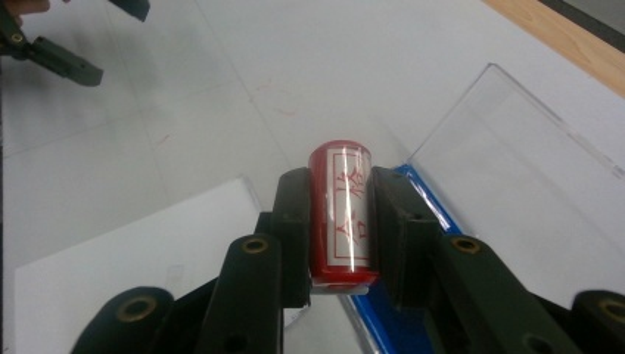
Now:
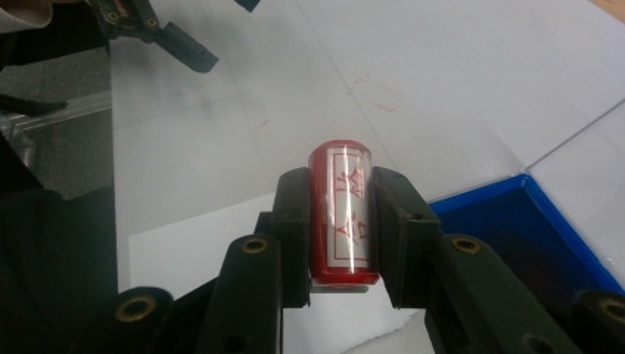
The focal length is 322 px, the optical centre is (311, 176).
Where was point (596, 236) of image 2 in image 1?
[474, 217]
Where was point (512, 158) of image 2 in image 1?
[403, 151]
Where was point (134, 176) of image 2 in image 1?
[26, 205]
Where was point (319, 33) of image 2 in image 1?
[224, 42]
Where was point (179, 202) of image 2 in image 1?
[73, 227]
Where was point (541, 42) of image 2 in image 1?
[436, 37]
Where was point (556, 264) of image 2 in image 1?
hidden
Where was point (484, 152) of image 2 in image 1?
[377, 147]
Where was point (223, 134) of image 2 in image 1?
[122, 153]
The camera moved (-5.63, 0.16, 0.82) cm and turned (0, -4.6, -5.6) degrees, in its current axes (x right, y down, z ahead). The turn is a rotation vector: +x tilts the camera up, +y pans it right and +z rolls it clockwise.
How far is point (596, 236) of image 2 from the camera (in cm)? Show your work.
Same point in image 1: (474, 217)
Lens distortion: small
Corrected for the turn = (474, 217) rotated by (0, 4.6, 5.6) degrees = (503, 237)
Shift in x = 503 − 596 = -93 px
Pixels from centre = 503 − 311 = 192 px
Depth = (focal length × move right − pixels from centre × move ahead) / shift = (322 × (-5.63) − 192 × 0.82) / (-93) = (-1812.86 − 157.44) / (-93) = -1970.3 / (-93) = 21.2 cm
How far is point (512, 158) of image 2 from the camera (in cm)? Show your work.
Same point in image 1: (403, 151)
Lens distortion: small
Corrected for the turn = (403, 151) rotated by (0, 4.6, 5.6) degrees = (434, 161)
Shift in x = 434 − 512 = -78 px
Pixels from centre = 434 − 311 = 123 px
Depth = (focal length × move right − pixels from centre × move ahead) / shift = (322 × (-5.63) − 123 × 0.82) / (-78) = (-1812.86 − 100.86) / (-78) = -1913.72 / (-78) = 24.5 cm
